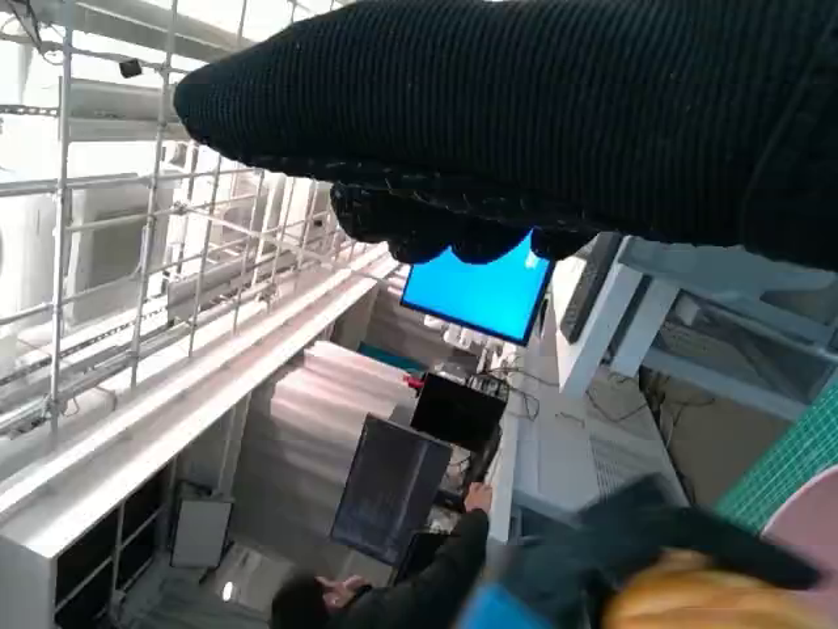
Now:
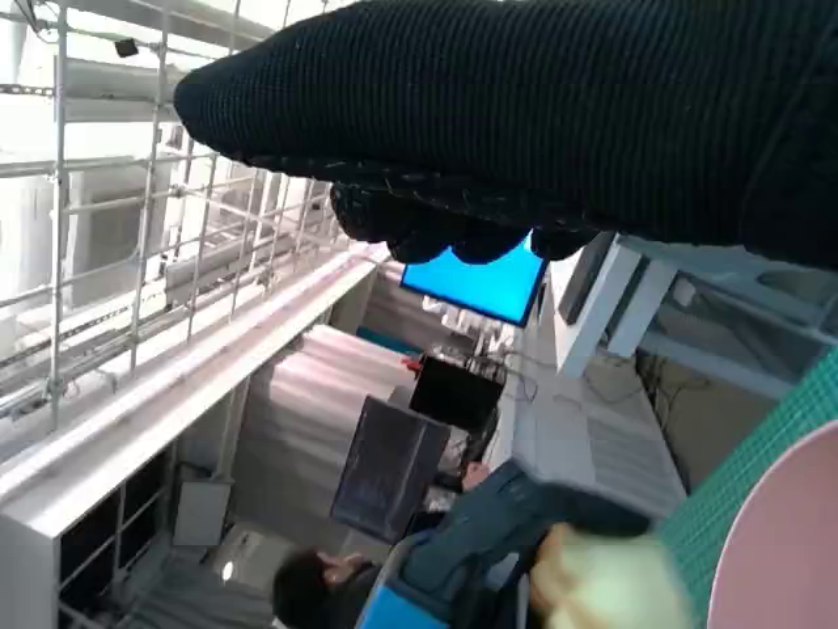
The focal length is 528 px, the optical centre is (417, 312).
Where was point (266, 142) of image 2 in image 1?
on the gripper
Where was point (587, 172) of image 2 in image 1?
on the gripper
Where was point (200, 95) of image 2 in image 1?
on the gripper
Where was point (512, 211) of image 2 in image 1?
on the gripper
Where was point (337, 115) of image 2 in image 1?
on the gripper
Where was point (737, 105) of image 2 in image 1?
on the gripper
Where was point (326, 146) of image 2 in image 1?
on the gripper
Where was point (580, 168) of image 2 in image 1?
on the gripper
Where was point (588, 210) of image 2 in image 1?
on the gripper
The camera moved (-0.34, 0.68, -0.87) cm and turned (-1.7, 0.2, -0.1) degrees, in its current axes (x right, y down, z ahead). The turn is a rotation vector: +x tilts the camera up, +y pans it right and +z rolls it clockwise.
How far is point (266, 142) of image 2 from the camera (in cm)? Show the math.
Same point in image 1: it moves with the camera, so can't triangulate
Estimated depth ≈ 7.5 cm
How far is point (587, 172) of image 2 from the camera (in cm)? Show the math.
Same point in image 1: it moves with the camera, so can't triangulate
Estimated depth ≈ 6.0 cm
